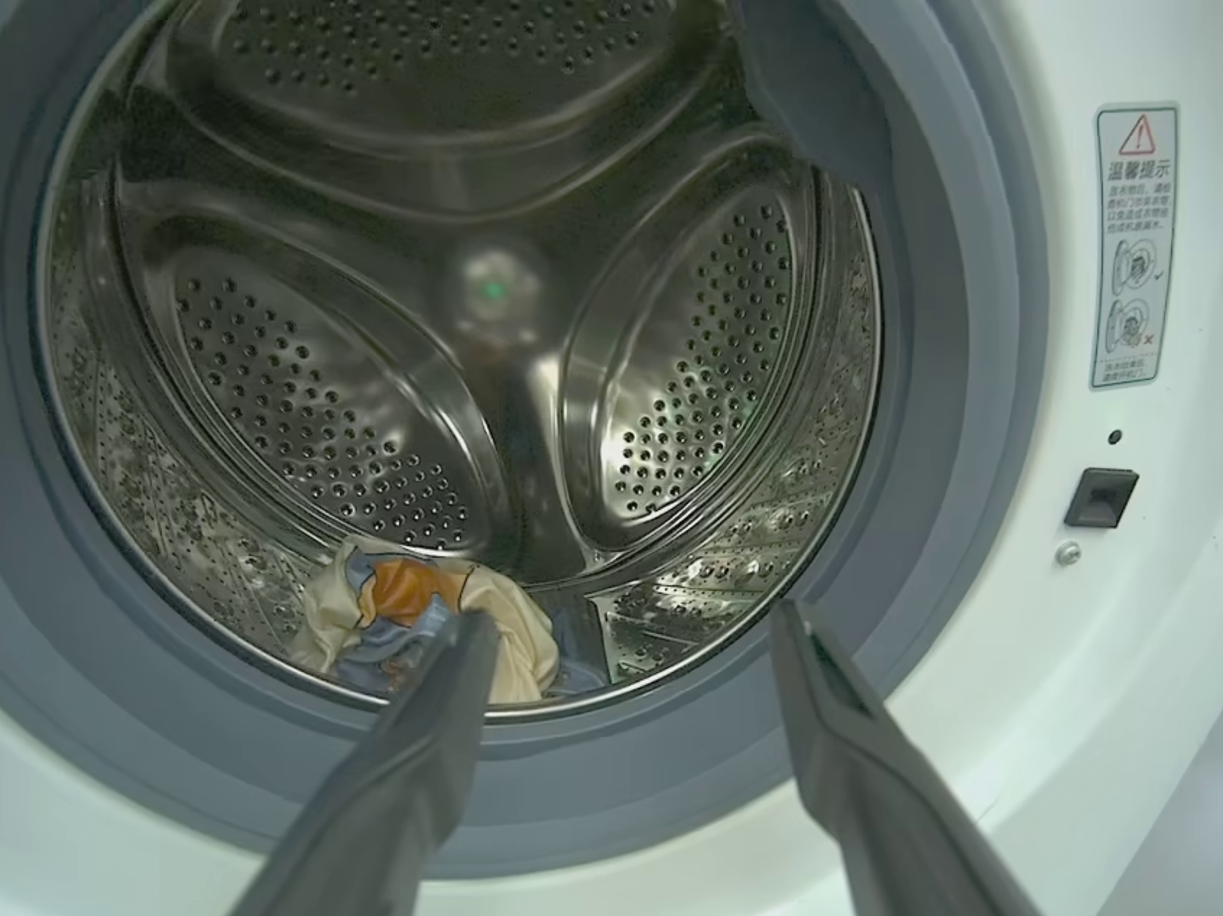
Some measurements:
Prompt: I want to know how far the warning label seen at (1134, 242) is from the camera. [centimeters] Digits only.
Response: 18.8

